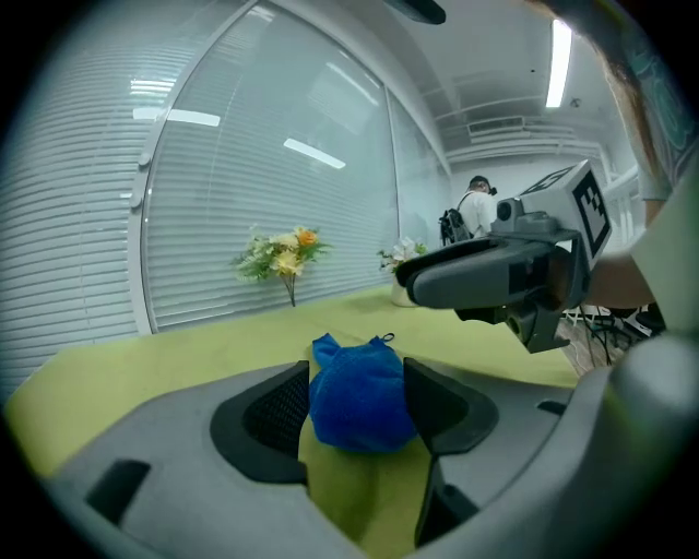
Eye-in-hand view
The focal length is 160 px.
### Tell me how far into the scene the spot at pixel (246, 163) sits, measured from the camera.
The spot at pixel (246, 163) is at a depth of 34.2 centimetres.

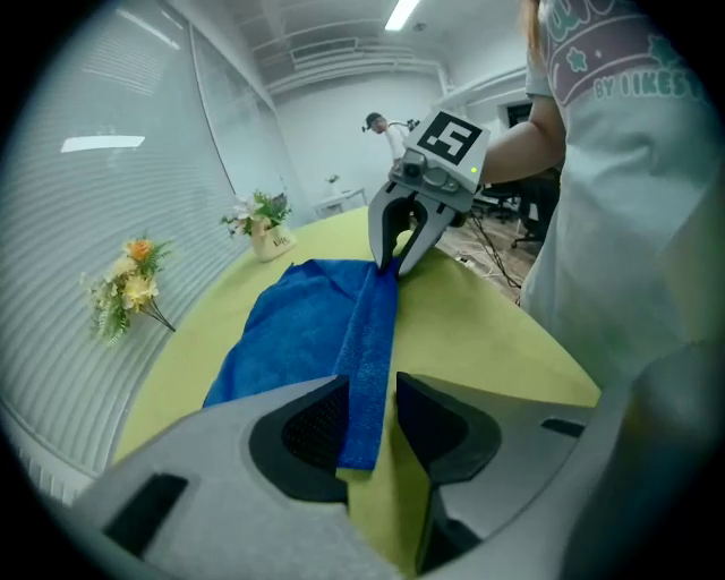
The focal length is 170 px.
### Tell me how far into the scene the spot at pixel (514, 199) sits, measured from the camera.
The spot at pixel (514, 199) is at a depth of 208.4 centimetres.

